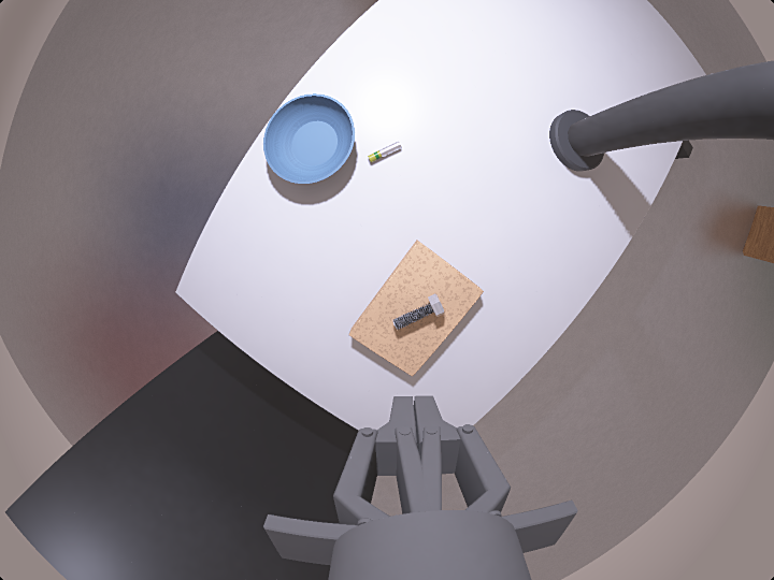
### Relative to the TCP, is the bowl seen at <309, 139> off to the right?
no

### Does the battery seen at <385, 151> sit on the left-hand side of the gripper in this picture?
yes

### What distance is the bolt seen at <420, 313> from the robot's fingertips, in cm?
about 22.2 cm

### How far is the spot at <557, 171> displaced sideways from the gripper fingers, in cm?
22.1 cm to the right

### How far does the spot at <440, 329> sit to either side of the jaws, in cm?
5.2 cm to the right

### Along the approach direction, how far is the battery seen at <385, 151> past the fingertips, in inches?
about 10.0 in

